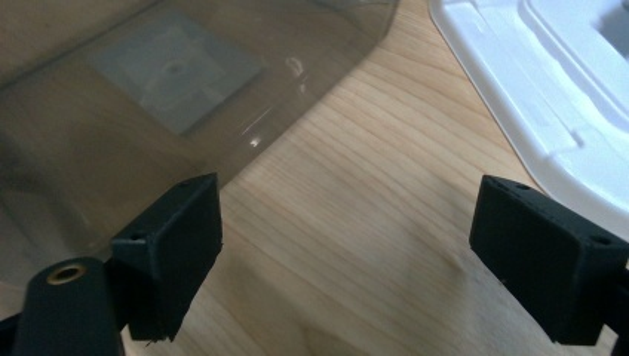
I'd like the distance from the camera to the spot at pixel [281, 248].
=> 10.9cm
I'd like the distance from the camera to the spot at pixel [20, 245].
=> 9.7cm
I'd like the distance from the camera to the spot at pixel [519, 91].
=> 13.1cm
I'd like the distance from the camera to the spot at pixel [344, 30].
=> 16.5cm
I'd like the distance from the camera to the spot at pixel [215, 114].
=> 13.8cm
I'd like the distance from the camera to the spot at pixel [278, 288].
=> 10.3cm
